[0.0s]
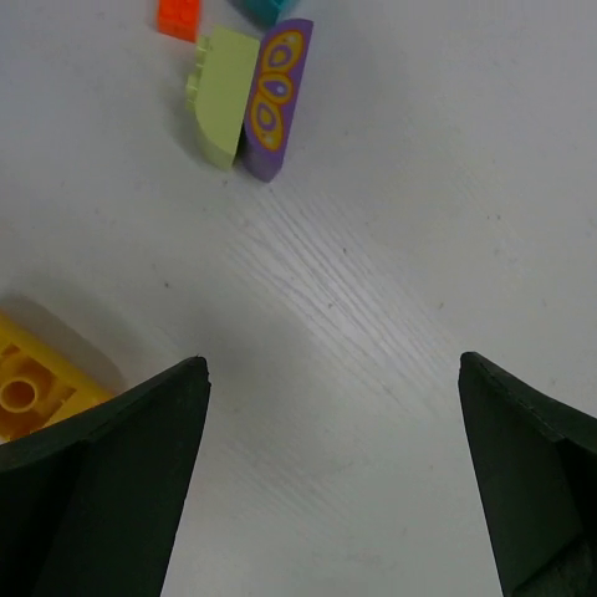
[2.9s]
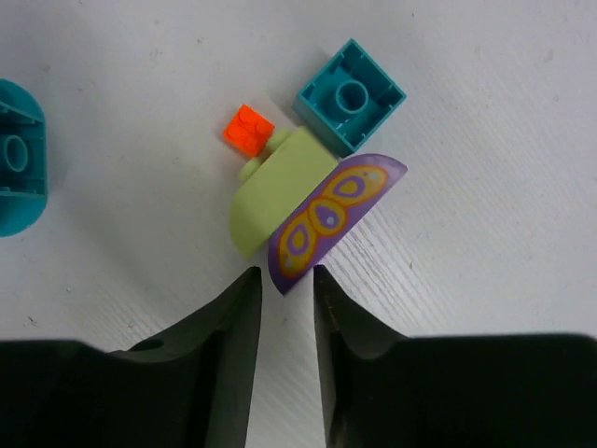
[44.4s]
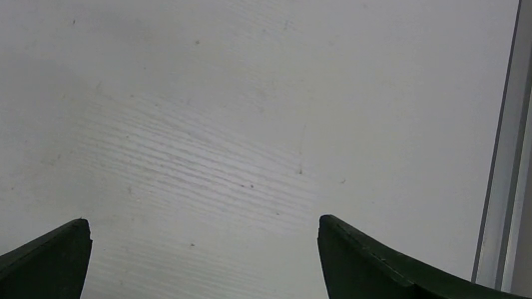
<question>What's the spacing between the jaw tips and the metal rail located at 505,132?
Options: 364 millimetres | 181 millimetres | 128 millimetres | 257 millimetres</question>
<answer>364 millimetres</answer>
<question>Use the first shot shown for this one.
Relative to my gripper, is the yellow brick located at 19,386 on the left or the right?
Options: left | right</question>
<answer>left</answer>
